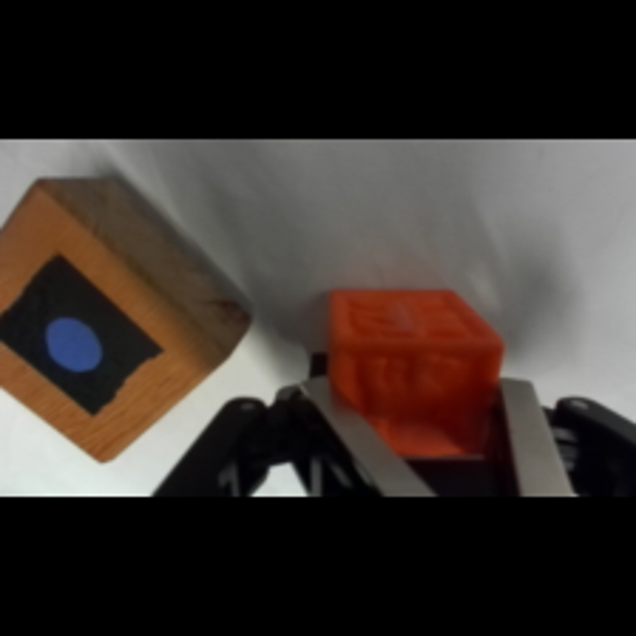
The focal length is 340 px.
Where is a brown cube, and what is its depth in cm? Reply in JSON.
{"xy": [106, 322], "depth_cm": 12.4}
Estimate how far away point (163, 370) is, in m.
0.13
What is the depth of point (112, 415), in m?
0.14
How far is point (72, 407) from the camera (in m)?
0.14
